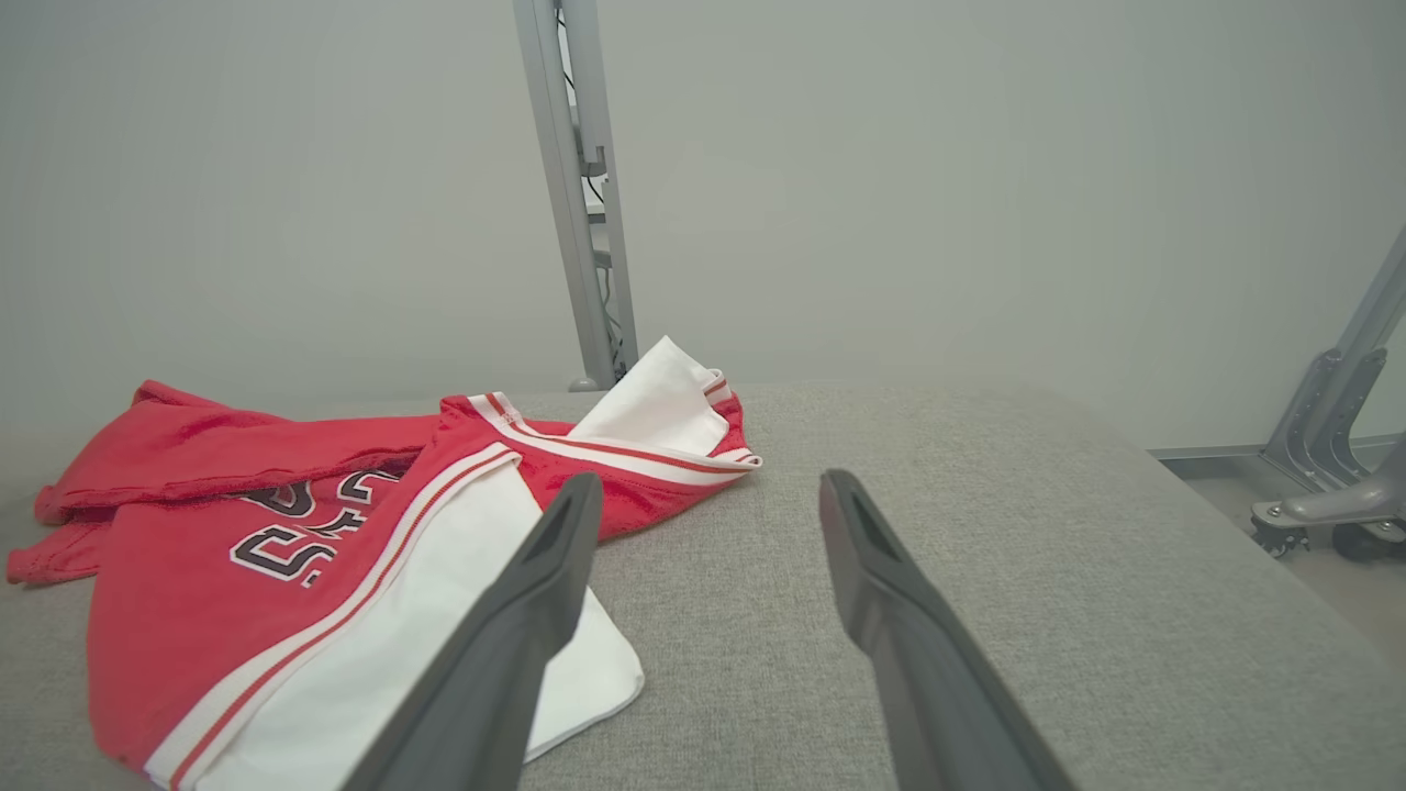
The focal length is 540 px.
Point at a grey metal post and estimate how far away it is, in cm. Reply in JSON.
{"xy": [577, 199], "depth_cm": 58.5}
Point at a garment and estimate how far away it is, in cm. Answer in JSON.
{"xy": [276, 549], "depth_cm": 22.8}
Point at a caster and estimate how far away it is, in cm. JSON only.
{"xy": [1281, 539], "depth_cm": 65.5}
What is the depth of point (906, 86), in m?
0.532
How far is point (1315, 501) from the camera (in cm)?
64.1
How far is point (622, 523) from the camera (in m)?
0.237
